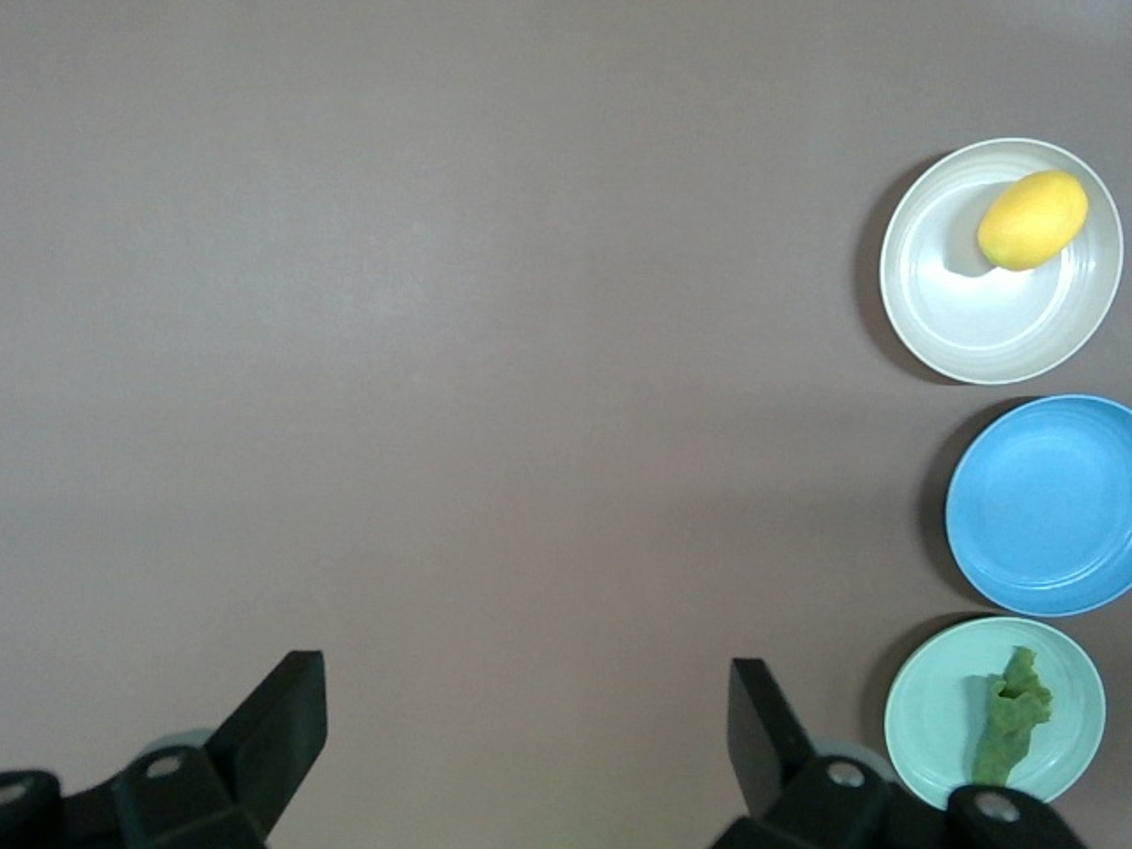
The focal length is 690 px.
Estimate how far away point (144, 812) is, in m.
0.098
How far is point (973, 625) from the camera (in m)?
0.609
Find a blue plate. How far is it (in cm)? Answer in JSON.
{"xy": [1039, 496], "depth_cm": 59.9}
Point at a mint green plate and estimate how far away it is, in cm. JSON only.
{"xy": [938, 697], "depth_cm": 62.6}
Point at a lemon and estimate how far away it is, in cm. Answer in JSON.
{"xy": [1035, 216], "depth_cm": 51.2}
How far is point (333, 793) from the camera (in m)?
0.654
